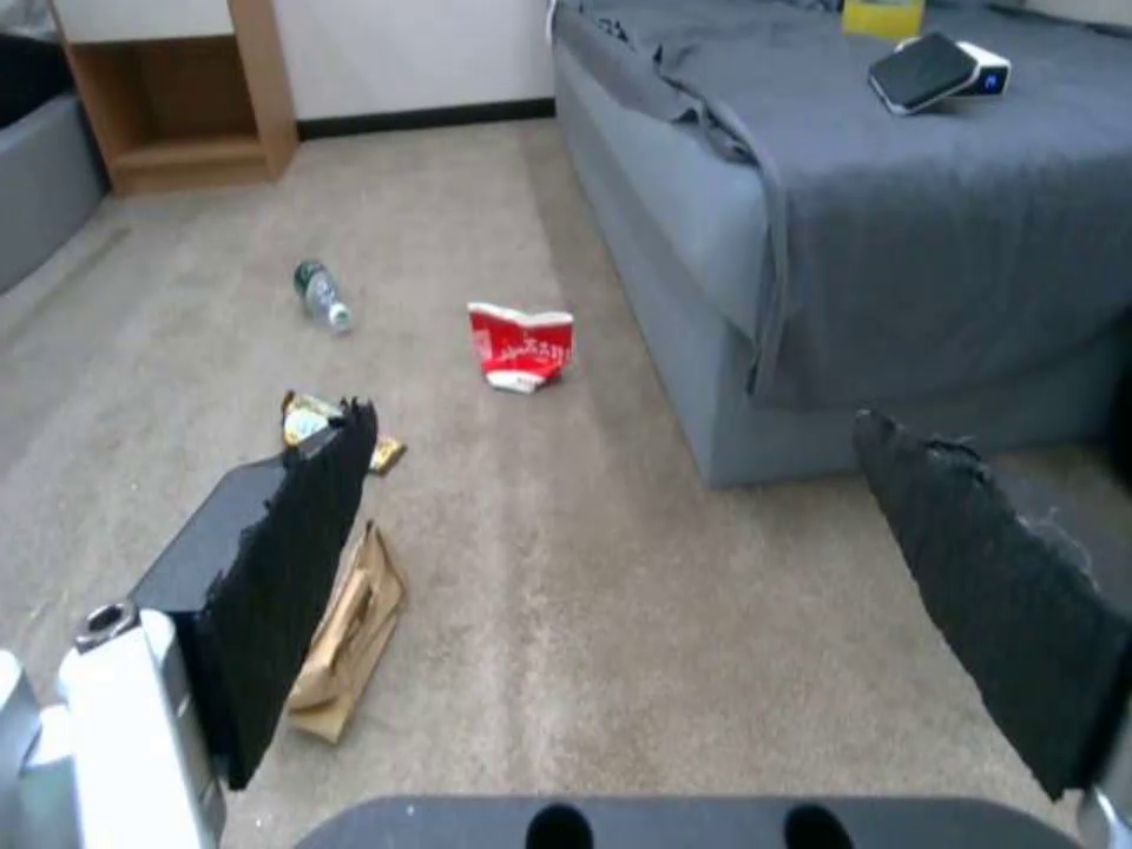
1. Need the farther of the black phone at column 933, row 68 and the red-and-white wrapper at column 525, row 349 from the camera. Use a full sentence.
When the black phone at column 933, row 68 and the red-and-white wrapper at column 525, row 349 are compared by camera distance, the farther is the red-and-white wrapper.
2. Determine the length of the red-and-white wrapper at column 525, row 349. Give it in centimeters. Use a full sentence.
At its longest, the red-and-white wrapper at column 525, row 349 measures roughly 15 cm.
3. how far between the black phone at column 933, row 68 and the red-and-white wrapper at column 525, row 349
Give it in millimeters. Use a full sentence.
Between the black phone at column 933, row 68 and the red-and-white wrapper at column 525, row 349, the distance is 557 mm.
